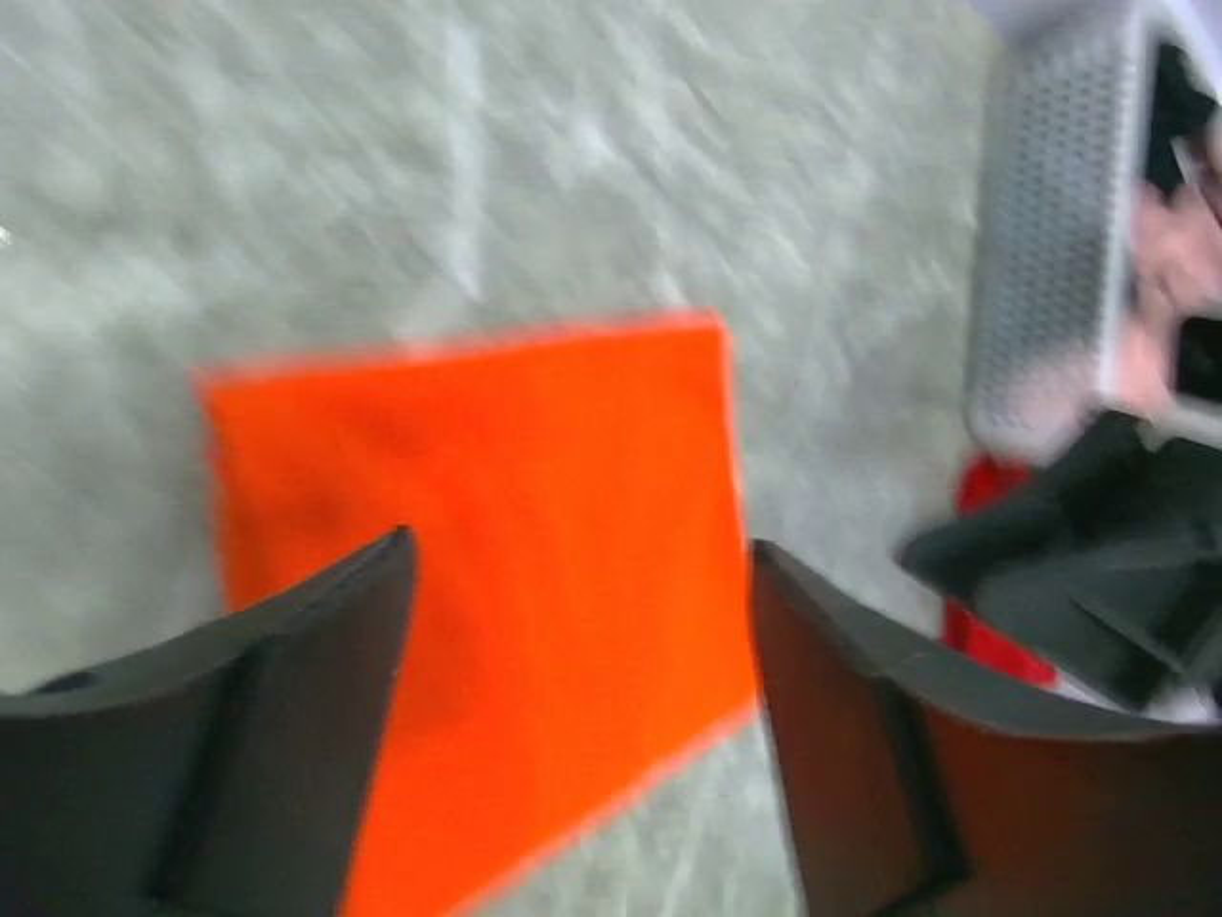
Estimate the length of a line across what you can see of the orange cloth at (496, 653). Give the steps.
Actual size ~ 21.3 cm
Edges: (461, 348), (521, 866)
Size in pixels = sqrt((521 - 461)**2 + (866 - 348)**2) = 521 px
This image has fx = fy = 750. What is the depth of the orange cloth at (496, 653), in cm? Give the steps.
Distance from the camera = focal length * actual size / size in pixels = 750 * 21.3 / 521 = 30.7 cm
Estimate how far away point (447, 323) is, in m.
0.284
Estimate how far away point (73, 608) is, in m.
0.213
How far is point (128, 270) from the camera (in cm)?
21.5
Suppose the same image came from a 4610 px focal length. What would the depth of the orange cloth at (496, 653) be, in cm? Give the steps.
Distance from the camera = focal length * actual size / size in pixels = 4610 * 21.3 / 521 = 188.5 cm
